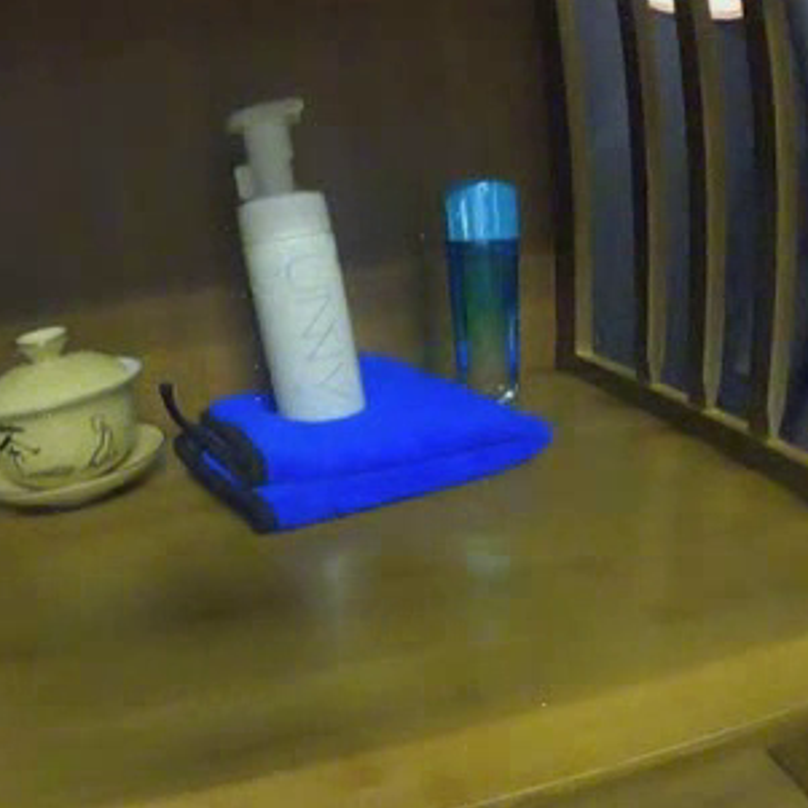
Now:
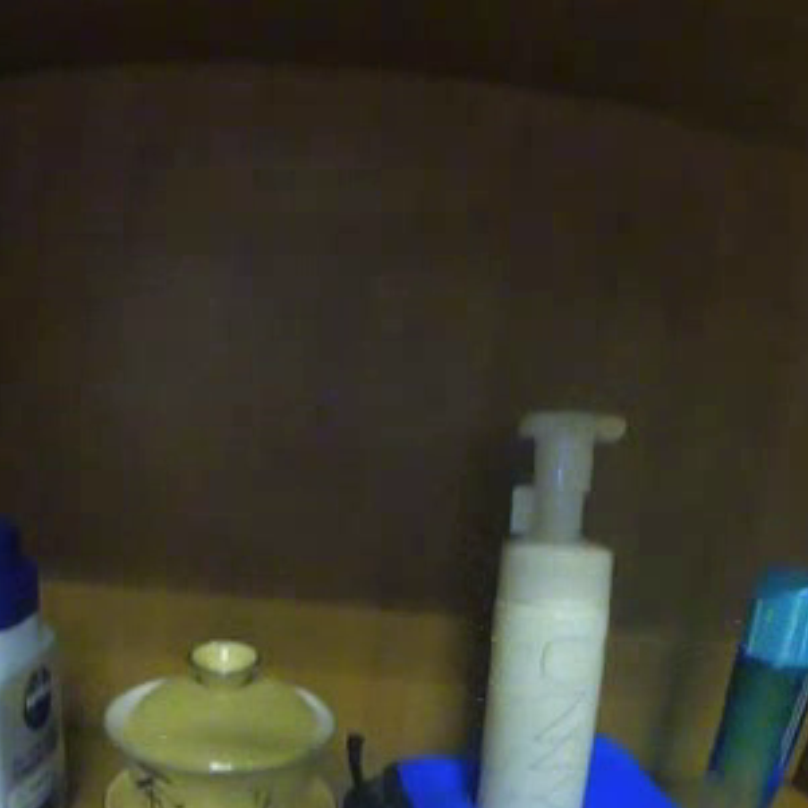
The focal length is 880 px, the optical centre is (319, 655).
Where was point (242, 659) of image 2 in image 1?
[56, 334]
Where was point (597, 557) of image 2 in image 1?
[311, 197]
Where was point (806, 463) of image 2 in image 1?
[475, 120]
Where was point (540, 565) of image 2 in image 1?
[268, 212]
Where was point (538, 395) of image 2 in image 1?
[239, 107]
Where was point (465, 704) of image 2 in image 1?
[250, 345]
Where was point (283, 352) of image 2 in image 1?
[21, 127]
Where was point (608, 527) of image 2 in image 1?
[318, 181]
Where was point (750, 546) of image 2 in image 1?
[446, 191]
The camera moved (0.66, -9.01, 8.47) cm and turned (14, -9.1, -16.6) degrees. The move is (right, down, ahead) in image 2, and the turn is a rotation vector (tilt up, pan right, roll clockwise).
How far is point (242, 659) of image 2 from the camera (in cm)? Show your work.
Match in image 1: (56, 334)
Lens distortion: too large to triangulate
Estimated depth ≈ 31.6 cm
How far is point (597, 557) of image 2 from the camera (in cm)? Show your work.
Match in image 1: (311, 197)
Lens distortion: too large to triangulate
Estimated depth ≈ 30.8 cm
